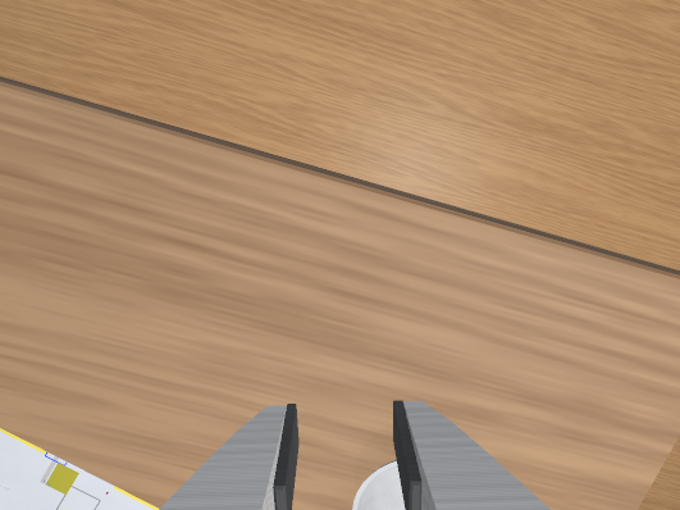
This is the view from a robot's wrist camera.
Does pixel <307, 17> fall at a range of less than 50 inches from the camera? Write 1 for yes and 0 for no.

1

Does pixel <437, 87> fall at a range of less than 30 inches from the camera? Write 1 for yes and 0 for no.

0

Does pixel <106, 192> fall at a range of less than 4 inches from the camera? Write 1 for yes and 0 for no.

0

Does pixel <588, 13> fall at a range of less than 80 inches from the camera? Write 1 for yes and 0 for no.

1

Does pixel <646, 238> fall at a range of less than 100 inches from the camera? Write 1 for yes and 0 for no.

1

